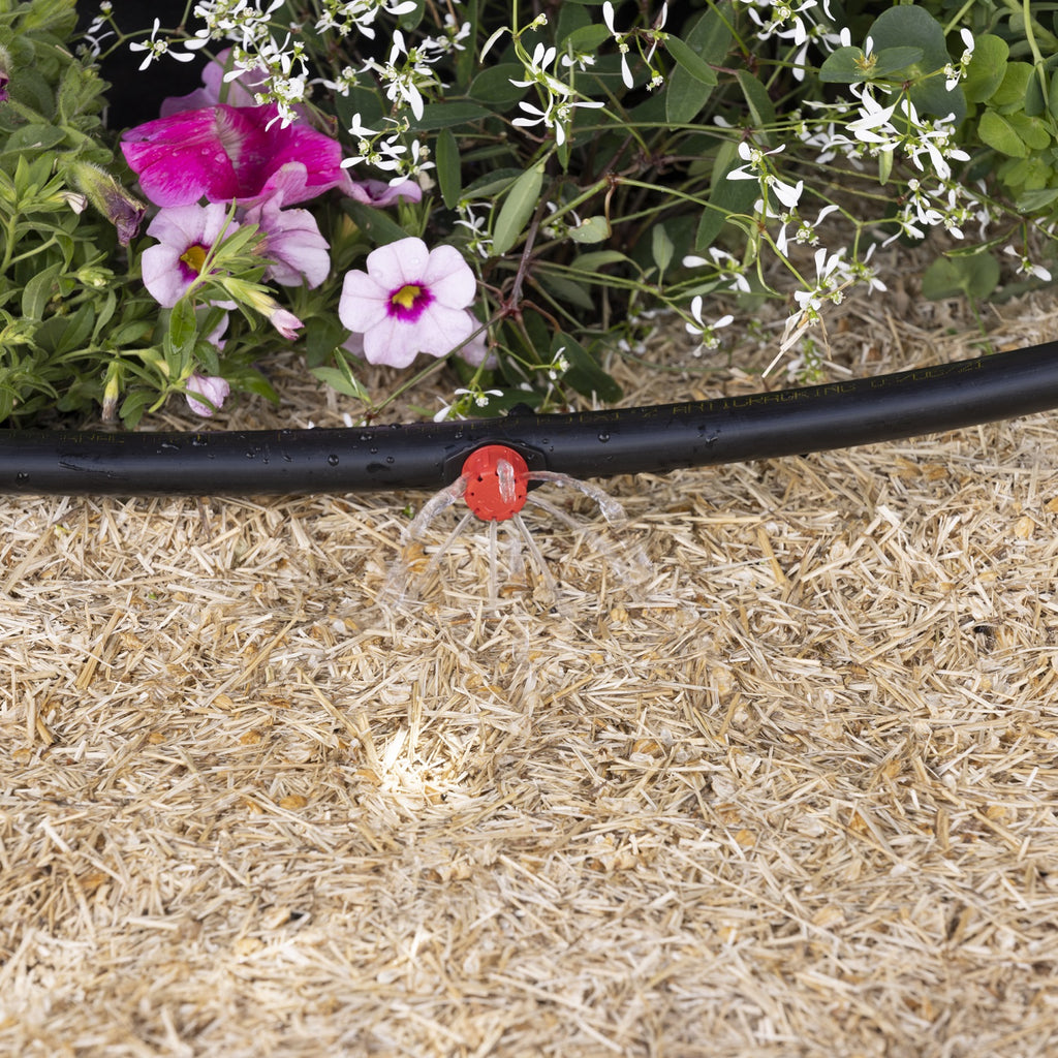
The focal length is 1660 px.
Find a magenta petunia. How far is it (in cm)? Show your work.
Position in the image: (231, 157)
Edges: (122, 150), (340, 163)
Apparent size = sqrt((340 - 122)^2 + (163 - 150)^2) = 218 px
Real size: about 6.1 cm
Depth = focal length * real size / apparent size = 1660 * 6.1 / 218 = 46.4 cm
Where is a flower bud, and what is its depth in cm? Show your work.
Position in the image: (111, 199)
Edges: (76, 162), (137, 230)
Apparent size = sqrt((137 - 76)^2 + (230 - 162)^2) = 91 px
Real size: about 2.5 cm
Depth = focal length * real size / apparent size = 1660 * 2.5 / 91 = 45.6 cm
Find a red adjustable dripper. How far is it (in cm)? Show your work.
Position in the image: (495, 483)
Edges: (494, 444), (497, 521)
Apparent size = sqrt((497 - 494)^2 + (521 - 444)^2) = 77 px
Real size: about 2.1 cm
Depth = focal length * real size / apparent size = 1660 * 2.1 / 77 = 45.3 cm
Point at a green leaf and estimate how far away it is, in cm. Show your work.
Position in the image: (867, 63)
Edges: (819, 71), (922, 55)
Apparent size = sqrt((922 - 819)^2 + (71 - 55)^2) = 104 px
Real size: about 2.7 cm
Depth = focal length * real size / apparent size = 1660 * 2.7 / 104 = 43.1 cm
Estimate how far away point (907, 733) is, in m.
0.423
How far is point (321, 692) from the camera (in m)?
0.437
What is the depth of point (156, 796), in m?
0.413
